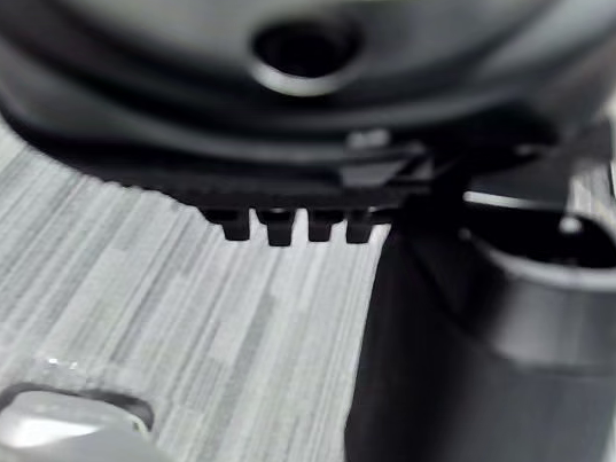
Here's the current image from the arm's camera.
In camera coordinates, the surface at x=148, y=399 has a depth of 20 in.
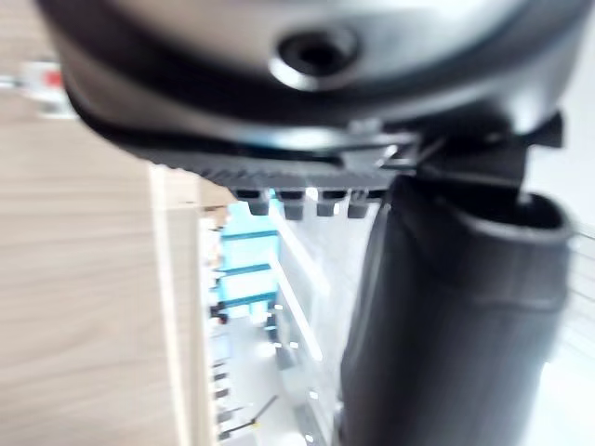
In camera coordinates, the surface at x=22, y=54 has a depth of 5 in.
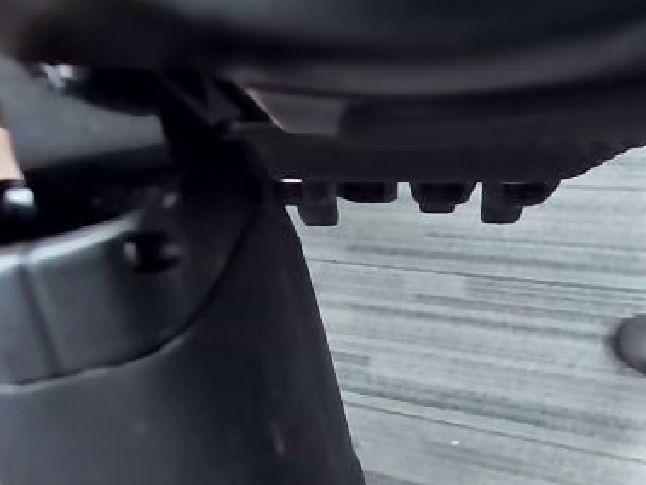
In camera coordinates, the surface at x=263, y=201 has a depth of 3 in.
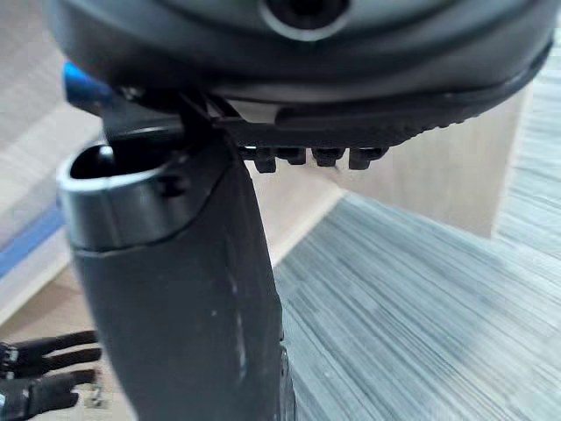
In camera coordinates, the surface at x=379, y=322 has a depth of 24 in.
